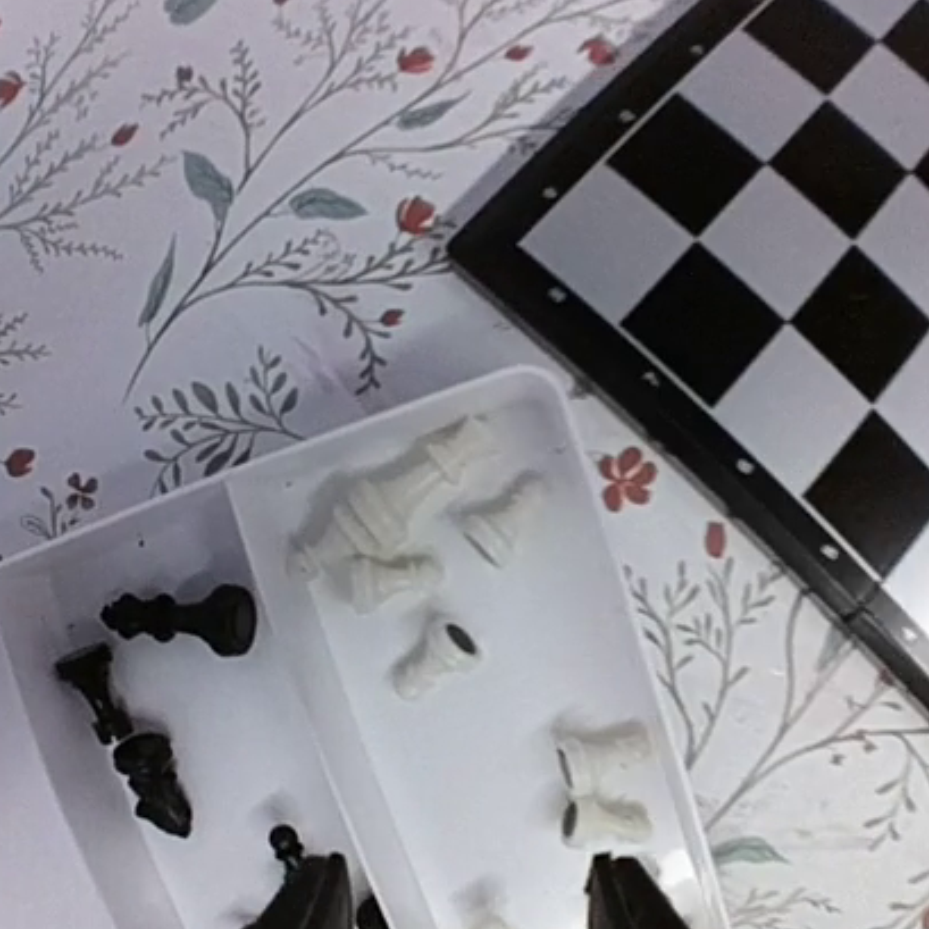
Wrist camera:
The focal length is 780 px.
For pointing at the board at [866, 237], the required shift in the wrist image is up.
I need to move sideways to line up with the board, and the move is 11 centimeters right.
From the fingertips, the distance to the white pawn at [491, 530] comes to 12 centimeters.
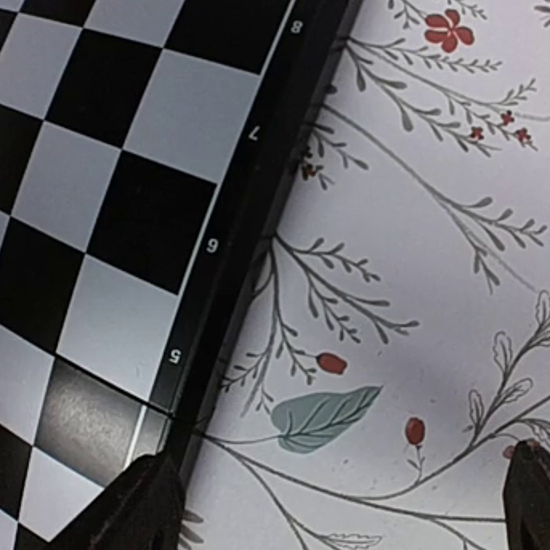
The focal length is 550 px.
For pointing at the board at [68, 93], the required shift in the wrist image is up.
I need to move sideways to line up with the board, and the move is 8 centimeters left.
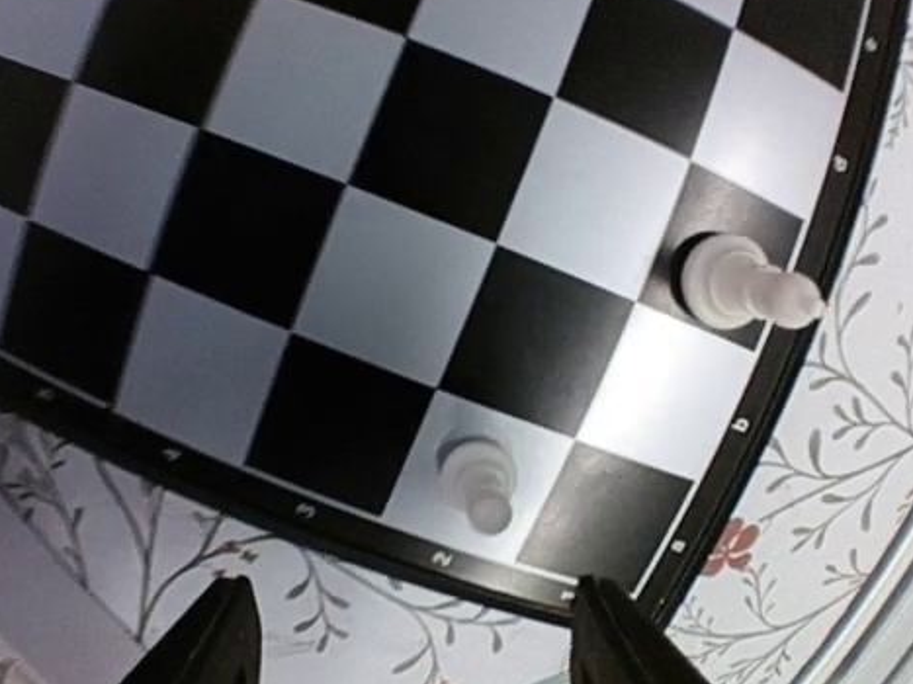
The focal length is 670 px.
For pointing at the white pawn at [734, 288], the required shift in the wrist image is up.
I need to move sideways to line up with the white pawn at [734, 288], and the move is 6 centimeters right.
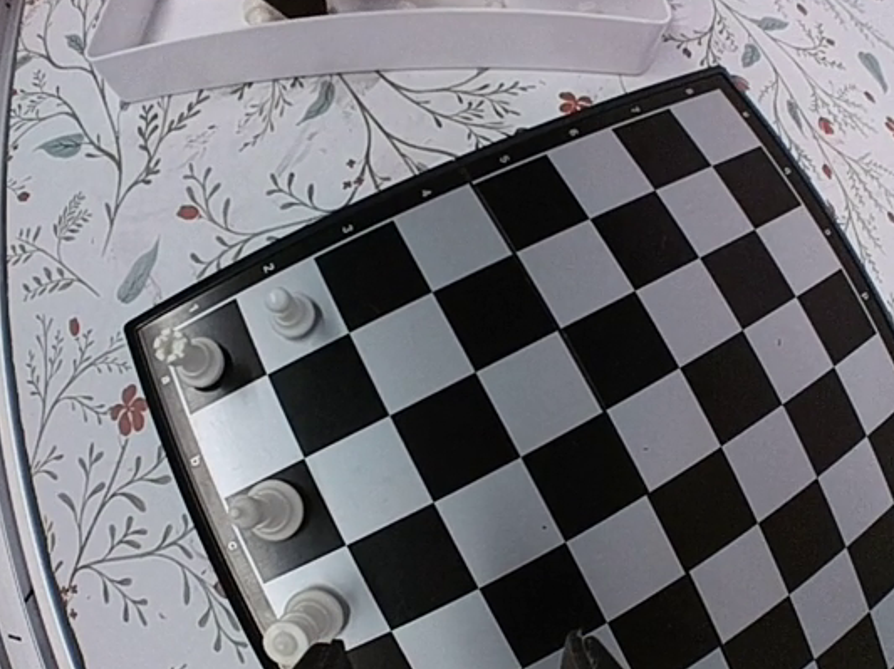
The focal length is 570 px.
I need to move sideways to line up with the board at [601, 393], and the move is 5 centimeters right.
